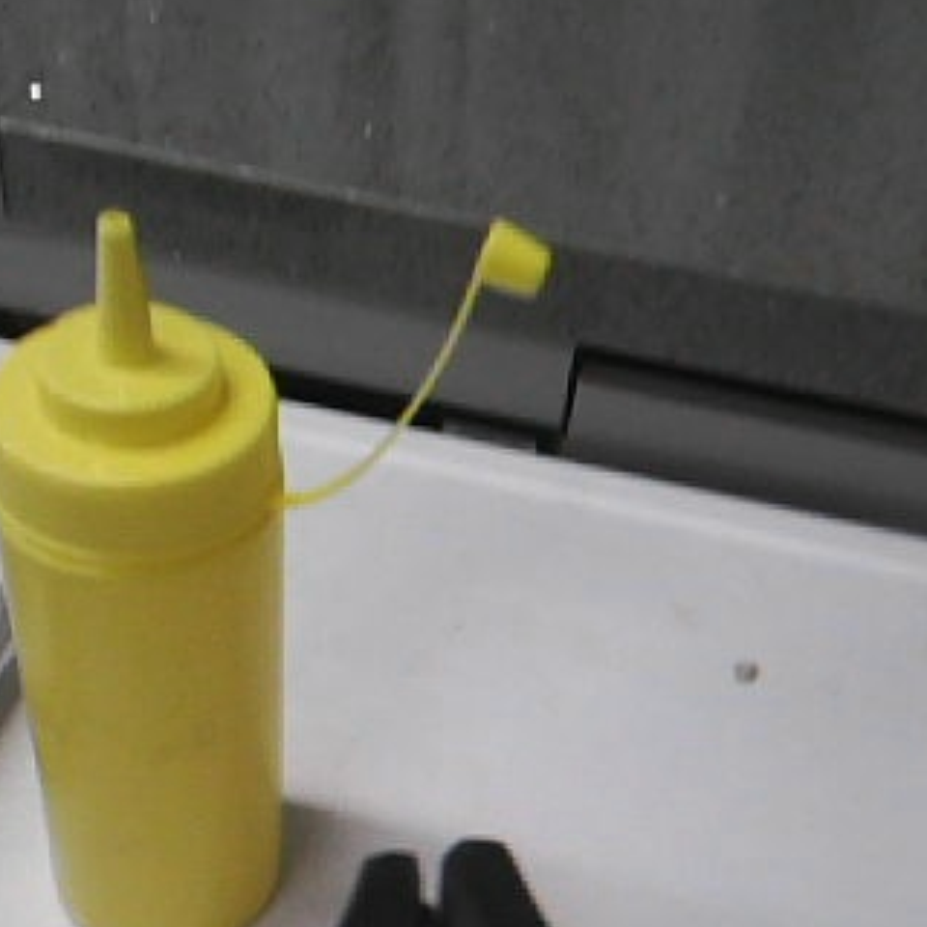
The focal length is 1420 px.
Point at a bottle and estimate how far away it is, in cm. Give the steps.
Location: (131, 415)
Opposite edges: (10, 595), (282, 573)
Size in pixels = sqrt((282 - 10)^2 + (595 - 573)^2) = 273 px
Actual size ≈ 5.8 cm
Distance from the camera = focal length * actual size / size in pixels = 1420 * 5.8 / 273 = 30.2 cm
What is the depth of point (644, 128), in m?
0.54
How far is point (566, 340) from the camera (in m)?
0.52
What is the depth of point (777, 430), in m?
0.54
